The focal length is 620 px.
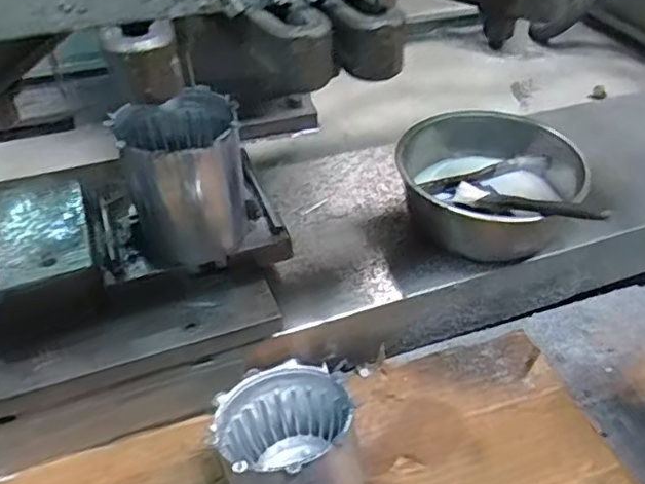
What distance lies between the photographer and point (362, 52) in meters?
0.281

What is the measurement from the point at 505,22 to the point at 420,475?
1.117 feet

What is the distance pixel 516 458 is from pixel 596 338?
0.556 feet

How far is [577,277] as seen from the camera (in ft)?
2.135

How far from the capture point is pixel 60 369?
1.548 ft

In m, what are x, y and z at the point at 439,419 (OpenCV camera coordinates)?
(0.100, 0.152, 0.524)

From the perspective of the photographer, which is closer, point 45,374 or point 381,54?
point 381,54

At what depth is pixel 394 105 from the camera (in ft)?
3.592

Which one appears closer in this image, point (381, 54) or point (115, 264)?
point (381, 54)

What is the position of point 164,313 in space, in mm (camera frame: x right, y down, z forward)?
(-130, 59, 523)

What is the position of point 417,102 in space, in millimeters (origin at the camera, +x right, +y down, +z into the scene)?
(173, -254, 1113)

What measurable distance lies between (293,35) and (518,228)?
0.359 m

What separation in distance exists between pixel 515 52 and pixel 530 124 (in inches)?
27.03

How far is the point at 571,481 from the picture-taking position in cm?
47.3

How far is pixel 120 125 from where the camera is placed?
1.660 ft

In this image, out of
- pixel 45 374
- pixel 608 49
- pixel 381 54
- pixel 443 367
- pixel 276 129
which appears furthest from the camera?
pixel 608 49

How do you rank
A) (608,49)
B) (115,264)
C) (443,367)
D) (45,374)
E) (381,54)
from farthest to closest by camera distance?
(608,49) > (443,367) > (115,264) > (45,374) > (381,54)

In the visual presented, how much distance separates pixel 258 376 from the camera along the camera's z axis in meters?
0.447

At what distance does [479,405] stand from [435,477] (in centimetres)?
8.1

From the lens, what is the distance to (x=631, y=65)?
1178mm

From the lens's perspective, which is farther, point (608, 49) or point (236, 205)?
point (608, 49)

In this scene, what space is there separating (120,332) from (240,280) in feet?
0.364

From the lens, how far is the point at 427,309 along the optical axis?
1.952ft
